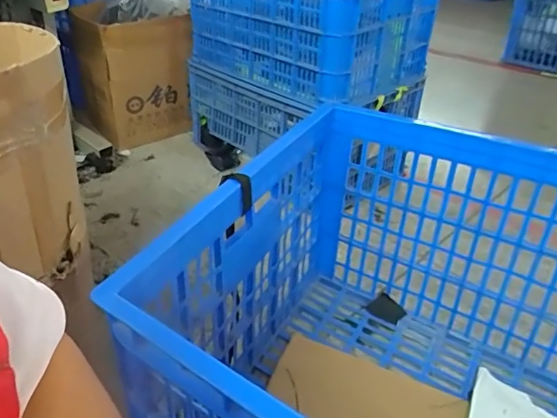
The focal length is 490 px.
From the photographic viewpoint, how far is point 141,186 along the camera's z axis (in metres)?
1.429

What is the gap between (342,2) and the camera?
1.055 m

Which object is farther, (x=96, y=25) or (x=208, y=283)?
(x=96, y=25)

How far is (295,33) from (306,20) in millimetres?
39

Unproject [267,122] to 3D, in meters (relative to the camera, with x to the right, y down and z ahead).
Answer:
(-0.034, -0.234, 1.329)

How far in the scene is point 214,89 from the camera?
56.46 inches

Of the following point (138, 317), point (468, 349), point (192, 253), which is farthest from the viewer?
point (468, 349)

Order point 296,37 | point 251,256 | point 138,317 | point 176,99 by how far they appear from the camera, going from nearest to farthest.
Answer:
point 138,317 < point 251,256 < point 296,37 < point 176,99

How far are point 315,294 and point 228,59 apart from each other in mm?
679

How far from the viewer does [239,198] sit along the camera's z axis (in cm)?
72.6

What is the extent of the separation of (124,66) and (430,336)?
107.7 centimetres

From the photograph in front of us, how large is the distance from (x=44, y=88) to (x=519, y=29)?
214.9cm

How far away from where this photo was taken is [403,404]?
0.933m

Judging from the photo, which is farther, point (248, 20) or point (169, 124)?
point (169, 124)

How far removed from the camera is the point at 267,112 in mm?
1316

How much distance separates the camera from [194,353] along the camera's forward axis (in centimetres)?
47.9

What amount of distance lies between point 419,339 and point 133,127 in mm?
1001

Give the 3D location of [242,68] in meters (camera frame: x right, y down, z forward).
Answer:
(-0.100, -0.390, 1.335)

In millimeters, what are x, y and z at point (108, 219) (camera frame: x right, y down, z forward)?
(-462, 31, 1288)

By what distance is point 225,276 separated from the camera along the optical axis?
0.761 meters

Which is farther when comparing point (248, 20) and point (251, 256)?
point (248, 20)

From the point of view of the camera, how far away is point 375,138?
934mm

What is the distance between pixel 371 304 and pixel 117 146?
92.9cm
